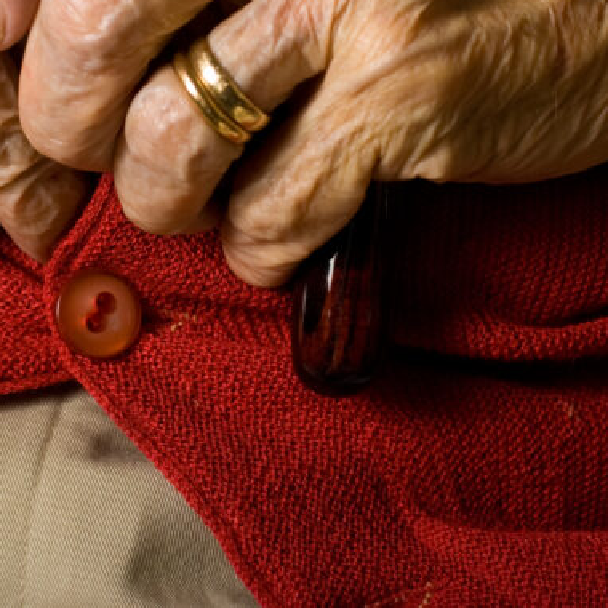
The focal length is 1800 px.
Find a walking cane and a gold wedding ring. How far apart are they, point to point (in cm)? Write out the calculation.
Walking cane: pixel (344, 301), depth ≈ 35.5 cm
Gold wedding ring: pixel (218, 93), depth ≈ 33.5 cm
Offset in the image plane ≈ 4.9 cm
Depth offset = 35.5 - 33.5 = 2.0 cm
Total distance = √(offset in the image plane² + depth offset²) = √(4.9² + 2.0²) = 5.3 cm
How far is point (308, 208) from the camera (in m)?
0.347
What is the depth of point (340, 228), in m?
0.354
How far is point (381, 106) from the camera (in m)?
0.335
